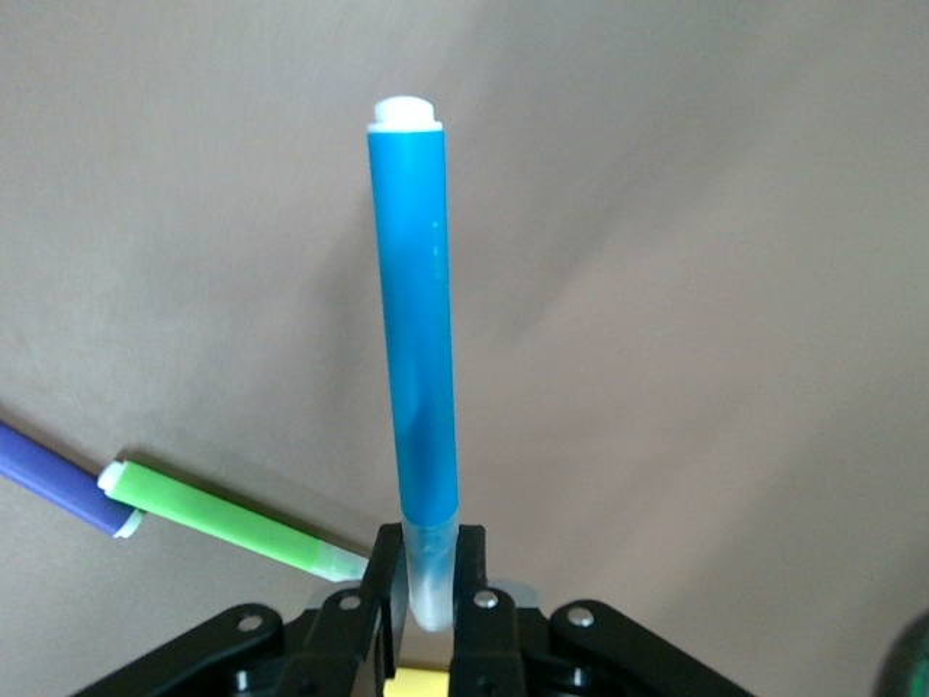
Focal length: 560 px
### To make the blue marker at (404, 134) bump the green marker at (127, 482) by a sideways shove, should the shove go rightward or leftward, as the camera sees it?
leftward

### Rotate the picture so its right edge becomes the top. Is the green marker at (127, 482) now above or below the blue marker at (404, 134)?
below

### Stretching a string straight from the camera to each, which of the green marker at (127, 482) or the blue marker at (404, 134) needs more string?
the green marker

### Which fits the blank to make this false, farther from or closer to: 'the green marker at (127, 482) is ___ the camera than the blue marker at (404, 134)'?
closer to

